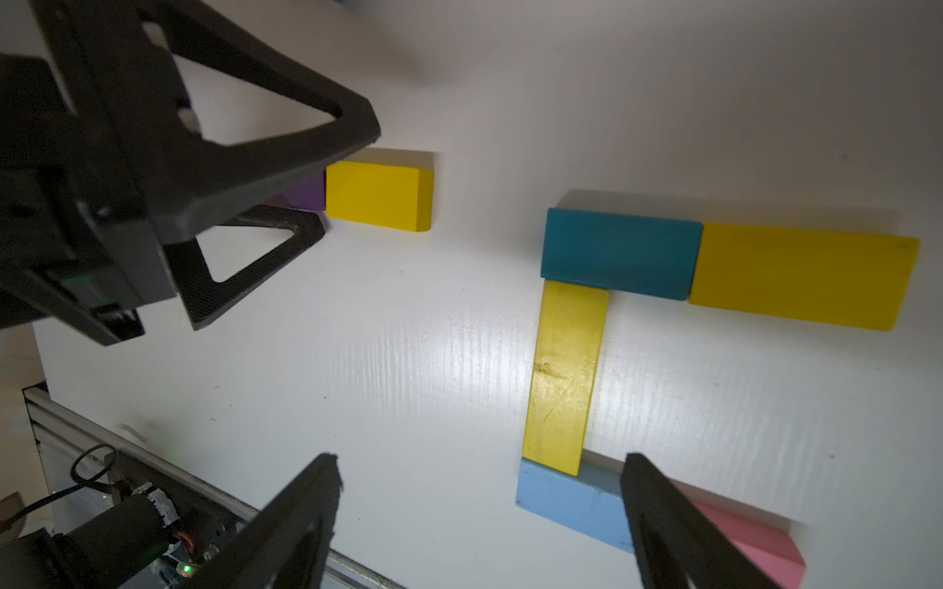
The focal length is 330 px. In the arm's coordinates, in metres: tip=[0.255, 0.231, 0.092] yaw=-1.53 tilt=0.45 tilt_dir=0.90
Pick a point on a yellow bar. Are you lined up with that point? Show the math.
Yellow bar: pixel (563, 377)
Going straight down, the gripper lands at: (529, 373)
Offset right in the picture ~ 0.016 m
Offset up in the picture ~ 0.001 m
Picture right, in the arm's axes = (cos(yaw), sin(yaw)) = (cos(-1.53), sin(-1.53)) = (0.041, -0.999)
Picture up, in the arm's axes = (-sin(yaw), cos(yaw)) = (0.999, 0.041)
Move = offset right * picture right + offset up * picture up = 0.016 * (0.041, -0.999) + 0.001 * (0.999, 0.041) = (0.002, -0.016) m
Goal = tip + move = (0.255, 0.231) + (0.002, -0.016) = (0.257, 0.215) m
Distance to move = sqrt(0.002**2 + (-0.016)**2) = 0.016 m
Lined up (within 0.02 m)? 0.016 < 0.02, so yes
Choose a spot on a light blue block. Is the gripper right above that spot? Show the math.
Light blue block: pixel (567, 498)
Going straight down, the gripper lands at: (529, 373)
Offset right in the picture ~ 0.022 m
Offset up in the picture ~ -0.057 m
Picture right, in the arm's axes = (cos(yaw), sin(yaw)) = (cos(-1.53), sin(-1.53)) = (0.041, -0.999)
Picture up, in the arm's axes = (-sin(yaw), cos(yaw)) = (0.999, 0.041)
Move = offset right * picture right + offset up * picture up = 0.022 * (0.041, -0.999) + (-0.057) * (0.999, 0.041) = (-0.056, -0.024) m
Goal = tip + move = (0.255, 0.231) + (-0.056, -0.024) = (0.199, 0.207) m
Distance to move = sqrt((-0.056)**2 + (-0.024)**2) = 0.061 m
Lined up (within 0.02 m)? 0.061 >= 0.02, so no
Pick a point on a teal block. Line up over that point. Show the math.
Teal block: pixel (617, 253)
Going straight down, the gripper lands at: (529, 373)
Offset right in the picture ~ 0.036 m
Offset up in the picture ~ 0.058 m
Picture right, in the arm's axes = (cos(yaw), sin(yaw)) = (cos(-1.53), sin(-1.53)) = (0.041, -0.999)
Picture up, in the arm's axes = (-sin(yaw), cos(yaw)) = (0.999, 0.041)
Move = offset right * picture right + offset up * picture up = 0.036 * (0.041, -0.999) + 0.058 * (0.999, 0.041) = (0.059, -0.034) m
Goal = tip + move = (0.255, 0.231) + (0.059, -0.034) = (0.314, 0.197) m
Distance to move = sqrt(0.059**2 + (-0.034)**2) = 0.068 m
Lined up already (within 0.02 m)? 0.068 >= 0.02, so no
